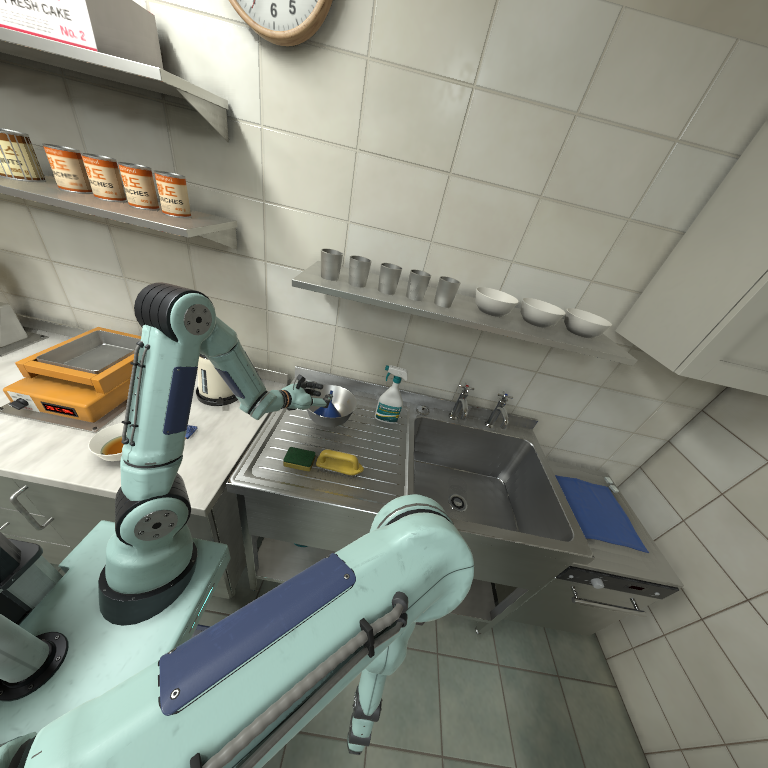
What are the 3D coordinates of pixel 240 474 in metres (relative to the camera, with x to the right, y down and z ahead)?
(-0.457, 0.288, 0.917)

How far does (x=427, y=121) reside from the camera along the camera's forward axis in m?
0.845

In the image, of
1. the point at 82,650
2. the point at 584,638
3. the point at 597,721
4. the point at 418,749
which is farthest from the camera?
the point at 584,638

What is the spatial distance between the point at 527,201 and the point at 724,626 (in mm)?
1702

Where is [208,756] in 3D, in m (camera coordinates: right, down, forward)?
(-0.083, 0.176, 0.136)

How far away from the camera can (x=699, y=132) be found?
0.807 metres

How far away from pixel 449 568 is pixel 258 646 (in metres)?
0.149

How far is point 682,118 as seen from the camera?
79.5 centimetres

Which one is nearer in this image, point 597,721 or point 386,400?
point 386,400

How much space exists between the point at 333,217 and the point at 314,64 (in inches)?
14.55

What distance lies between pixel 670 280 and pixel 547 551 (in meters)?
0.978

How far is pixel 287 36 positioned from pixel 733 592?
7.551 feet

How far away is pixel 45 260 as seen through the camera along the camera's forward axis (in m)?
1.189

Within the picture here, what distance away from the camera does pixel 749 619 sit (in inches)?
39.93

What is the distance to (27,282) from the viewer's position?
125.1 cm

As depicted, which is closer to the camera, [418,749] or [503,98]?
[503,98]

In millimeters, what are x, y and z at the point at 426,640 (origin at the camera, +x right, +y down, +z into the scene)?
(206, 1240, 1393)

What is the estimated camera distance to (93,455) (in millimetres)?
921

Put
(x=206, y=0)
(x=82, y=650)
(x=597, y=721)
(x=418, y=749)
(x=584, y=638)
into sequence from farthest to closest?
(x=584, y=638), (x=597, y=721), (x=418, y=749), (x=206, y=0), (x=82, y=650)

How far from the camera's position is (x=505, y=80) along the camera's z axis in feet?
2.575

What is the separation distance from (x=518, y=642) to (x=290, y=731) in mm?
1867

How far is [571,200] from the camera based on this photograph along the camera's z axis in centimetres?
91.8

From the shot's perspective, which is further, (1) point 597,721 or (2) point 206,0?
(1) point 597,721
